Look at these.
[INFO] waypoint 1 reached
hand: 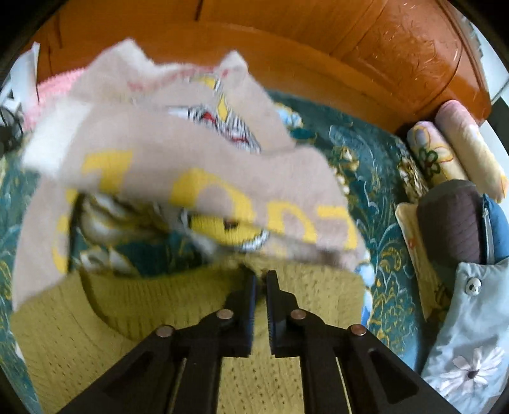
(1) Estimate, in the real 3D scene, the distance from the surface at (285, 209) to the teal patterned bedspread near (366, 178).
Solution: It comes to 26.1 centimeters.
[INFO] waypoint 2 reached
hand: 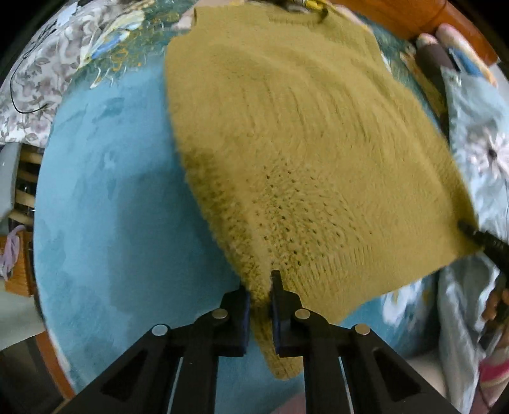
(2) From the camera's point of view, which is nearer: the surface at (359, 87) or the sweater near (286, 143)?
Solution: It's the sweater near (286, 143).
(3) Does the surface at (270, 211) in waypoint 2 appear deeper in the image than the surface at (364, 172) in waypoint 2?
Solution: Nope
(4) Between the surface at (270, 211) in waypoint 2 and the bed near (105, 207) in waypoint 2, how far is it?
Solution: ~16.1 centimeters
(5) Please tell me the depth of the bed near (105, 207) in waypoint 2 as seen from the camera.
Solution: Approximately 15.2 centimeters.
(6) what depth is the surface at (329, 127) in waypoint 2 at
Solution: Estimated at 18.9 centimeters.
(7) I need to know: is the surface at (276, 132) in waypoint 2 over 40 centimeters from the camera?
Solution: Nope
